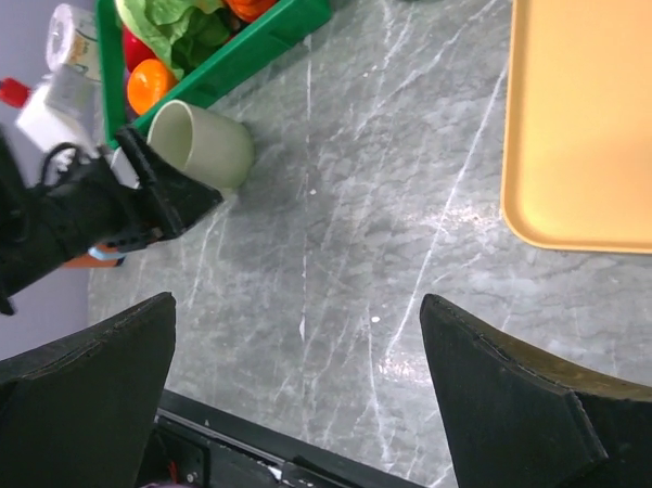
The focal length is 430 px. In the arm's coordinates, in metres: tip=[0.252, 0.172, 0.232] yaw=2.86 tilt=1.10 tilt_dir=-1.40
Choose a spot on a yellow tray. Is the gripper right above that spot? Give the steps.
Yellow tray: pixel (578, 133)
Going straight down, the gripper lands at: (500, 289)
Gap right in the picture ≈ 0.055 m
Gap up in the picture ≈ 0.106 m
Picture right, in the arm's axes = (cos(yaw), sin(yaw)) = (cos(2.86), sin(2.86)) = (-0.961, 0.278)
Picture up, in the arm's axes = (-sin(yaw), cos(yaw)) = (-0.278, -0.961)
Move = gap right × picture right + gap up × picture up = 0.055 × (-0.961, 0.278) + 0.106 × (-0.278, -0.961) = (-0.082, -0.087) m
New position = tip + move = (0.252, 0.172) + (-0.082, -0.087) = (0.170, 0.085) m
Distance to move = √((-0.082)² + (-0.087)²) = 0.120 m
Lined up (within 0.02 m)? 0.120 ≥ 0.02, so no
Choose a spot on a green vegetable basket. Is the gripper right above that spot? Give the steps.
Green vegetable basket: pixel (298, 14)
Going straight down, the gripper lands at: (500, 289)
Gap right in the picture ≈ -0.164 m
Gap up in the picture ≈ 0.258 m
Picture right, in the arm's axes = (cos(yaw), sin(yaw)) = (cos(2.86), sin(2.86)) = (-0.961, 0.278)
Picture up, in the arm's axes = (-sin(yaw), cos(yaw)) = (-0.278, -0.961)
Move = gap right × picture right + gap up × picture up = -0.164 × (-0.961, 0.278) + 0.258 × (-0.278, -0.961) = (0.086, -0.294) m
New position = tip + move = (0.252, 0.172) + (0.086, -0.294) = (0.338, -0.122) m
Distance to move = √(0.086² + (-0.294)²) = 0.306 m
Lined up (within 0.02 m)? 0.306 ≥ 0.02, so no
